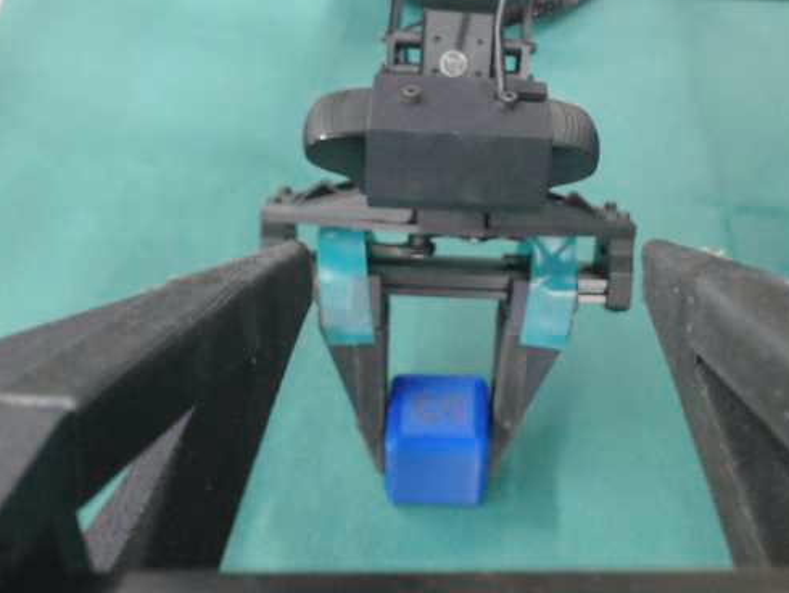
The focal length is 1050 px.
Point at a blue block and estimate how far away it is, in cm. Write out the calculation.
Pixel: (438, 416)
Edge pixels: (437, 377), (437, 505)
Span in the image = 505 - 377 = 128 px
Physical span: about 5.1 cm
Distance from the camera = focal length * physical span / span in the image = 1050 * 5.1 / 128 = 41.8 cm
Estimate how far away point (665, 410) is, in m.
0.474
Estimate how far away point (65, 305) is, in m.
0.490
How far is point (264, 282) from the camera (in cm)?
13.4
